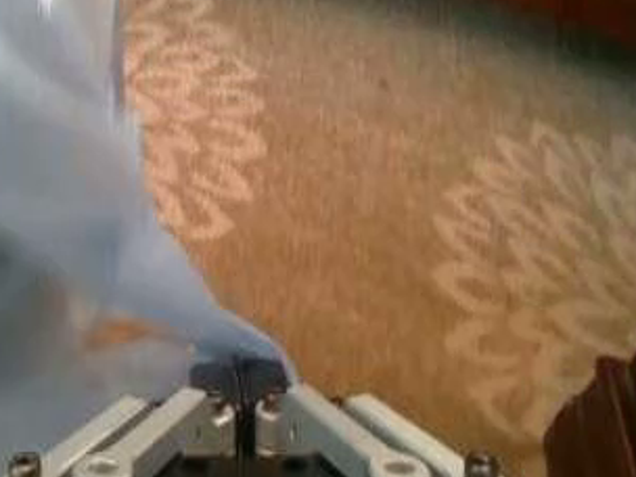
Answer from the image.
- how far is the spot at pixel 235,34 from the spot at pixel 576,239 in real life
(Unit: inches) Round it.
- 14 inches
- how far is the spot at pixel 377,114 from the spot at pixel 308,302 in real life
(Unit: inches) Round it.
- 8 inches
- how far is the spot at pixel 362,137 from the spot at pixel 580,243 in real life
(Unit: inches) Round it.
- 8 inches
